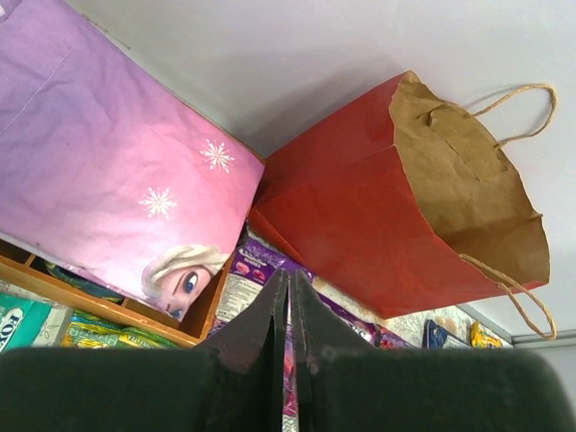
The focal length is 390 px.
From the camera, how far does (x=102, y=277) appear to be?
326 mm

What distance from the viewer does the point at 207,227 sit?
0.395 meters

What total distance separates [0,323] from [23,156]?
0.139m

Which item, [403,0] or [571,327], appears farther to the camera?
[571,327]

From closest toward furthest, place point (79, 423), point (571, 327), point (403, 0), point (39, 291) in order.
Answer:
point (79, 423) → point (39, 291) → point (403, 0) → point (571, 327)

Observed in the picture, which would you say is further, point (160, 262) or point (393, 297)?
point (393, 297)

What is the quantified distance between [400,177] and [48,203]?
0.963 ft

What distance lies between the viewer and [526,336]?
0.931 metres

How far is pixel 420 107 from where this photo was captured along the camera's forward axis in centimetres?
45.5

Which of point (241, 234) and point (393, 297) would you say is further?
point (393, 297)

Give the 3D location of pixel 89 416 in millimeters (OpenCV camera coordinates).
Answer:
(-16, 16, 31)

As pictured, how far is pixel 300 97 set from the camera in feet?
1.681

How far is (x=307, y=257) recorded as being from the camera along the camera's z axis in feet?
1.695

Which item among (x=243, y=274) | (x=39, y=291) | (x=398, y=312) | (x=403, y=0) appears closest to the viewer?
(x=39, y=291)

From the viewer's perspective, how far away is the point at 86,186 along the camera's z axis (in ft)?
1.113

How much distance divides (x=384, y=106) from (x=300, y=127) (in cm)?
20.1

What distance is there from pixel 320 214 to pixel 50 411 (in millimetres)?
401

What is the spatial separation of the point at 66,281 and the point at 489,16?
46.3 centimetres

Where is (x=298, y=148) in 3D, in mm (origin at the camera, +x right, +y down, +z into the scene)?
(13, -84, 494)

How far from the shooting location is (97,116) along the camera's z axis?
359 millimetres

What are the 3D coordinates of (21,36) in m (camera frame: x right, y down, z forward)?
(-0.226, -0.152, 0.337)

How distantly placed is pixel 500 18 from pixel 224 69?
1.031 ft

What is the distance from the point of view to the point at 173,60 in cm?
51.0
